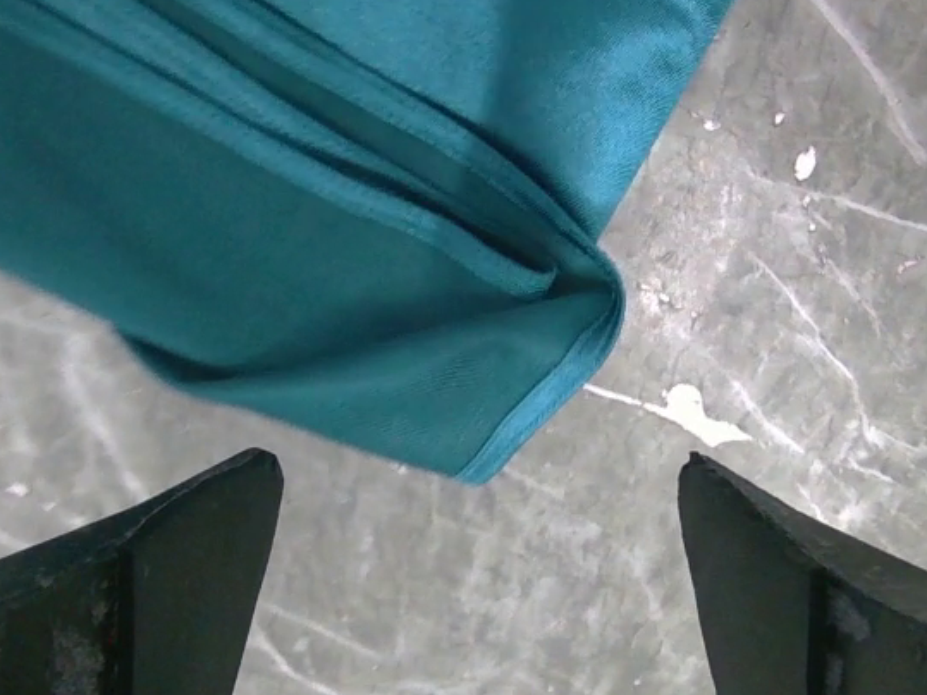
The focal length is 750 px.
Q1. Range to the cloth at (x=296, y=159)?
A1. 18.7 cm

Q2. Looking at the image, is the cloth situated on the gripper's left or right?
A2. Left

